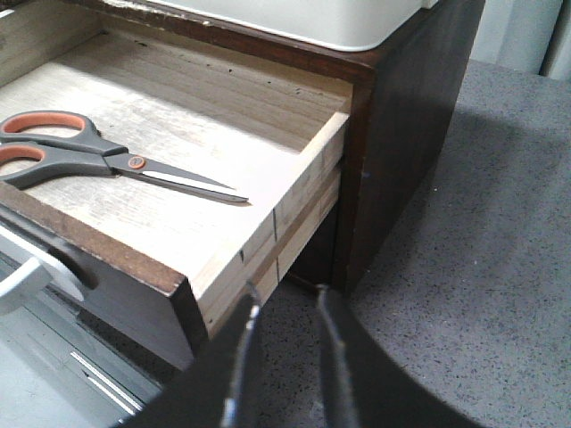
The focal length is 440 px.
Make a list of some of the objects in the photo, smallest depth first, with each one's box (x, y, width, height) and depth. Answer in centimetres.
1. dark brown wooden drawer: [0, 0, 352, 367]; 15.3 cm
2. gray and orange scissors: [0, 111, 248, 91]; 29.3 cm

